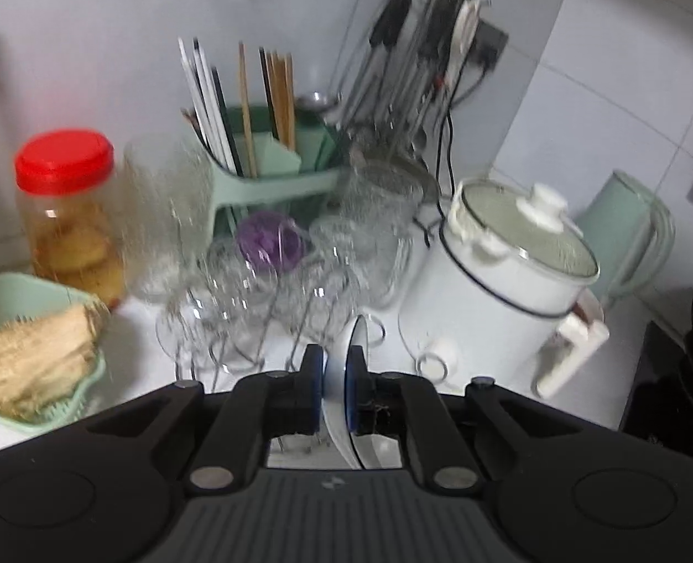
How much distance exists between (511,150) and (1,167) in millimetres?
1031

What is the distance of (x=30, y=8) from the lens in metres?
0.208

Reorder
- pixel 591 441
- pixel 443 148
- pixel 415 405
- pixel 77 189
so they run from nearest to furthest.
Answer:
pixel 591 441 → pixel 415 405 → pixel 77 189 → pixel 443 148

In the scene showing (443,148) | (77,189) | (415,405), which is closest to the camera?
(415,405)

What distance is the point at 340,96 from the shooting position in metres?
0.463

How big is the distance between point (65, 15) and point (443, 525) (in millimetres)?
407

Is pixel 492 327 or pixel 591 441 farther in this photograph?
pixel 492 327

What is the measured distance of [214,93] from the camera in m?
0.293

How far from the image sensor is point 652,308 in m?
0.792

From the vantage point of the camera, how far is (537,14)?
2.288 feet

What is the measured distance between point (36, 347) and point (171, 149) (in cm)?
21.1

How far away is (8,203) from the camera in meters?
0.305

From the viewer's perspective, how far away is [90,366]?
24.7 cm

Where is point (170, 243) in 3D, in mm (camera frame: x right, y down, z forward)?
(-155, -33, 343)

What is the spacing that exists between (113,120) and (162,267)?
15.7 cm

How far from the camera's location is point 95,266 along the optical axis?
316mm

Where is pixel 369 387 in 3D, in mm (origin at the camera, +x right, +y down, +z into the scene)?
(6, 29, 110)

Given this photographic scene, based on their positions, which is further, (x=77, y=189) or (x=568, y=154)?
(x=568, y=154)

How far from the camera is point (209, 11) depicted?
0.330 metres

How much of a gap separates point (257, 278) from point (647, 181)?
0.891 meters

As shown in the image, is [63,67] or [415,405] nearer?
[415,405]

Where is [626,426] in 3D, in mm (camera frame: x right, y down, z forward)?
(385, 205, 450)

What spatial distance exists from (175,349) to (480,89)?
0.728m
